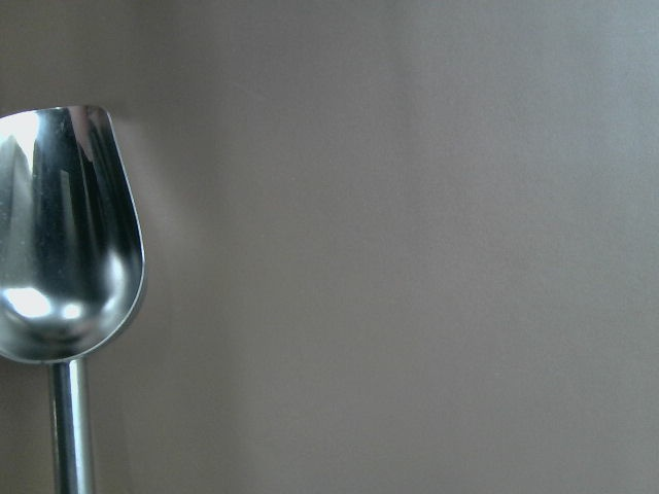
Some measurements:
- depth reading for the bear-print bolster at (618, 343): No bear-print bolster in view
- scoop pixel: (62, 236)
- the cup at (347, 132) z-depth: Not in frame
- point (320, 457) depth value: 29.8cm
